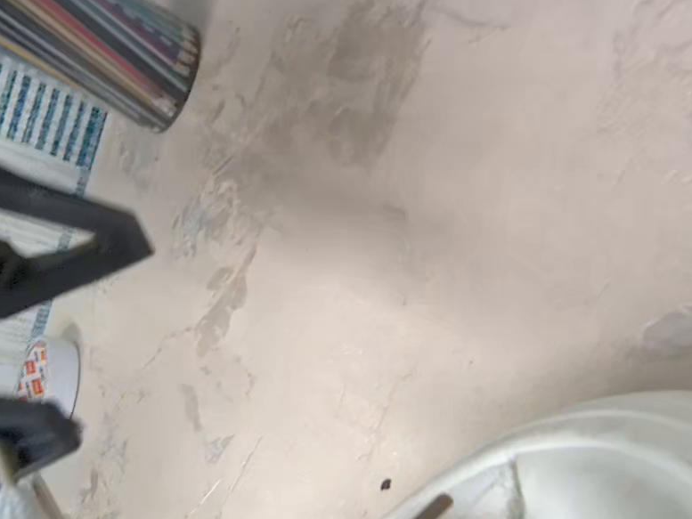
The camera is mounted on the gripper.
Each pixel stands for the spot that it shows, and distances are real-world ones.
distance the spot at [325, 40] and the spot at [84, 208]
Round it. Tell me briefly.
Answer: Around 21 centimetres, point to point.
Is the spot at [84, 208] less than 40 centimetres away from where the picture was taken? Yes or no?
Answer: Yes
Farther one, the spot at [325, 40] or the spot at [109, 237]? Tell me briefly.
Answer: Farther: the spot at [325, 40]
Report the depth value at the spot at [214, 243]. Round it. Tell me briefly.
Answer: Looks like 39 centimetres.
